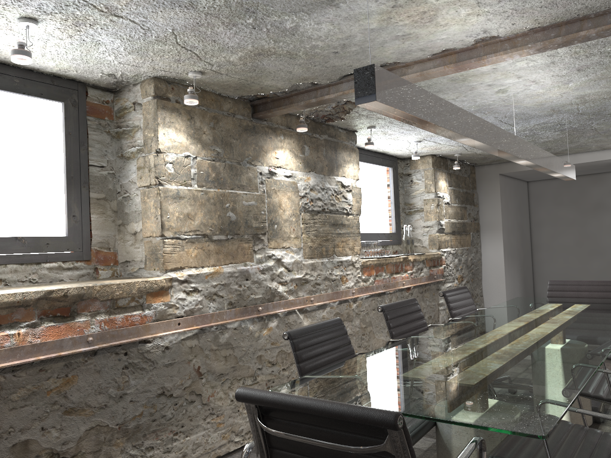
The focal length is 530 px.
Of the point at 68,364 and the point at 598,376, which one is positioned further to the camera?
the point at 598,376

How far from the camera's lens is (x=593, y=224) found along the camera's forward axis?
7267 millimetres

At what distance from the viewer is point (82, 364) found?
7.84 feet

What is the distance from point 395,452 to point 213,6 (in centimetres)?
172

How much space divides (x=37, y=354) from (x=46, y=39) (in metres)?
1.35

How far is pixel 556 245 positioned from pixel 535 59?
5.39 metres

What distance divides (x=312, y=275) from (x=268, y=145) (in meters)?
0.99

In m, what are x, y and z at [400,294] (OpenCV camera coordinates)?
(0.88, 0.61, 4.92)

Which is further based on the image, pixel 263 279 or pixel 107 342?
pixel 263 279

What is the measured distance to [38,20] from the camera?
2.11 metres

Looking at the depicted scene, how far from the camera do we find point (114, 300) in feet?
8.30

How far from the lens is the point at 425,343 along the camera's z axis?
8.40 ft

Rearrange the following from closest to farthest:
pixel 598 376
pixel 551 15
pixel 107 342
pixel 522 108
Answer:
pixel 551 15
pixel 107 342
pixel 598 376
pixel 522 108

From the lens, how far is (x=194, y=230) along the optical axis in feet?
9.76

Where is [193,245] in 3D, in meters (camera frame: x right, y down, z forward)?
(-0.63, 0.10, 2.97)

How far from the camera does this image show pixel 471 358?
7.17 ft

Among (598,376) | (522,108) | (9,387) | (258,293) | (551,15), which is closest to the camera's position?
(9,387)

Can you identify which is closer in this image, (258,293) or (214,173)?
(214,173)

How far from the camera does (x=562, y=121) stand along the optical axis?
14.5 ft

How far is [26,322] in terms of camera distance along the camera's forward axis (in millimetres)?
2205

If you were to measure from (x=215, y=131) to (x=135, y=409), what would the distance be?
1602 mm

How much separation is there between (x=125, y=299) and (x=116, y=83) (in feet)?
4.10

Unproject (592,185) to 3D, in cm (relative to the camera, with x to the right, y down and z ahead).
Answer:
(394, -60, 728)
